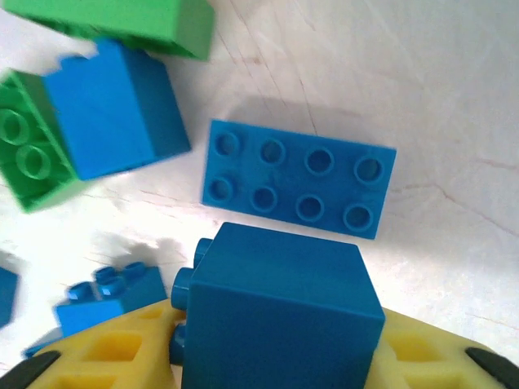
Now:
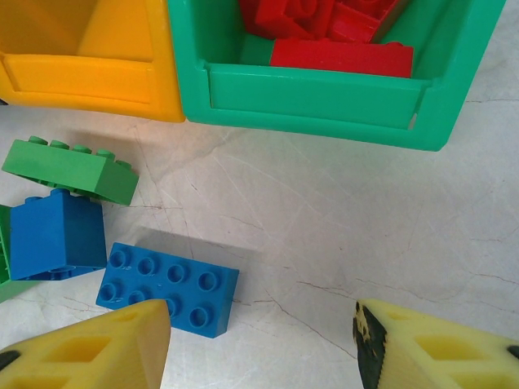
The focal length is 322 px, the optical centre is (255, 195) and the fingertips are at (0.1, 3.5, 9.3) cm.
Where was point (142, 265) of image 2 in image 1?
[265, 150]
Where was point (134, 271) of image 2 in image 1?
[254, 159]
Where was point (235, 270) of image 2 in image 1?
[393, 150]
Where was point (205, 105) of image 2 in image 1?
out of view
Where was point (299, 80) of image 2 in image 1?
out of view
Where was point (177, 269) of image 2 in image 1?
[322, 155]
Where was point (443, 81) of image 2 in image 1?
out of view
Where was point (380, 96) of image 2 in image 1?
out of view
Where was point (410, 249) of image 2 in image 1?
out of view
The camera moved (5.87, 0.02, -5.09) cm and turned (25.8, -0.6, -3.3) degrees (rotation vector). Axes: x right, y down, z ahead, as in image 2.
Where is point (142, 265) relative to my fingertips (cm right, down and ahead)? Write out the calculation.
Same point in image 1: (265, 150)
Lens distortion: small
Corrected for the turn = (265, 150) rotated by (-25.8, 0.6, 3.3) degrees = (267, 299)
Parallax in x = 267 − 142 = 125 px
Pixels from centre = 267 − 255 = 12 px
Depth = (focal length × move right − pixels from centre × move ahead) ÷ parallax = (322 × 5.87 − 12 × (-5.09)) ÷ 125 = (1890.14 − (-61.08)) ÷ 125 = 1951.22 ÷ 125 = 15.6 cm
Right of the camera = (x − centre x) × depth ÷ focal length = (142 − 255) × 15.6 ÷ 322 = -5.5 cm
Down from the camera = (y − centre y) × depth ÷ focal length = (265 − 195) × 15.6 ÷ 322 = 3.4 cm
From the fingertips = (right, down, depth) − fingertips = (-5.5, 3.4, 15.6) − (0.1, 3.5, 9.3) = (-5.6, -0.1, 6.3) cm
Would the fingertips close on that exact spot? no
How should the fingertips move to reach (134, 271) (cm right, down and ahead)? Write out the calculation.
Same point in image 1: (254, 159)
Lens distortion: small
Corrected for the turn = (254, 159) rotated by (-25.8, 0.6, 3.3) degrees = (255, 309)
Parallax in x = 255 − 134 = 121 px
Pixels from centre = 255 − 255 = 0 px
Depth = (focal length × move right − pixels from centre × move ahead) ÷ parallax = (322 × 5.87 − 0 × (-5.09)) ÷ 121 = (1890.14 − 0) ÷ 121 = 1890.14 ÷ 121 = 15.6 cm
Right of the camera = (x − centre x) × depth ÷ focal length = (134 − 255) × 15.6 ÷ 322 = -5.9 cm
Down from the camera = (y − centre y) × depth ÷ focal length = (271 − 195) × 15.6 ÷ 322 = 3.7 cm
From the fingertips = (right, down, depth) − fingertips = (-5.9, 3.7, 15.6) − (0.1, 3.5, 9.3) = (-6.0, 0.2, 6.3) cm
Would the fingertips close on that exact spot? no
